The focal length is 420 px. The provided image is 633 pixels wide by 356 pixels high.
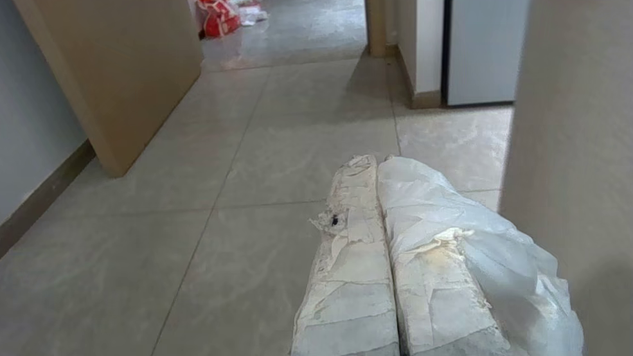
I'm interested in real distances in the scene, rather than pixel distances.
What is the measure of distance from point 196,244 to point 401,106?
3.272 ft

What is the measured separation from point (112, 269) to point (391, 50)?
1.692 metres

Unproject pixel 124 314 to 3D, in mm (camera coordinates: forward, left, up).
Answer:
(1013, 461, -329)

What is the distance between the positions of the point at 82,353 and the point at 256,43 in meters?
2.166

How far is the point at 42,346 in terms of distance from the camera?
0.968 m

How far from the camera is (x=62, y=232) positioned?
1321mm

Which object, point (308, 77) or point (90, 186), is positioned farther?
point (308, 77)

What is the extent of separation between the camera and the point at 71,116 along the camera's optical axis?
1.622 m

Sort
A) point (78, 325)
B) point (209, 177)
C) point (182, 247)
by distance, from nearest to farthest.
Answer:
1. point (78, 325)
2. point (182, 247)
3. point (209, 177)

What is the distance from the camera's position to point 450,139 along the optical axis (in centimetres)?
146.7

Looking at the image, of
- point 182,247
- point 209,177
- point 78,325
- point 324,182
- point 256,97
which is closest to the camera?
point 78,325

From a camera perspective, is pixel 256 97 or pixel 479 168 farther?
pixel 256 97

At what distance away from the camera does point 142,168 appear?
1581 mm

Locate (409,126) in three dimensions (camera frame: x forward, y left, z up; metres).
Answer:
(1.577, -0.357, 0.194)

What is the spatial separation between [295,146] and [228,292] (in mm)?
681

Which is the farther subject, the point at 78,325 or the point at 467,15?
the point at 467,15

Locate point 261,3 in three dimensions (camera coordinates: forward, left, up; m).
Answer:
(3.634, 0.462, 1.488)

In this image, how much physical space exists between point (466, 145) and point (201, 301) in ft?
3.230

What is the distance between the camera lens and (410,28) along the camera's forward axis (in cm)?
164.4

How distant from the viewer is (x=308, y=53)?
2.416 metres

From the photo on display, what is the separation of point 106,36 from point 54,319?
97.8cm

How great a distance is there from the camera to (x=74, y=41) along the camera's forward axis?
1359mm

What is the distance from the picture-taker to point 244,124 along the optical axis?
5.797 ft
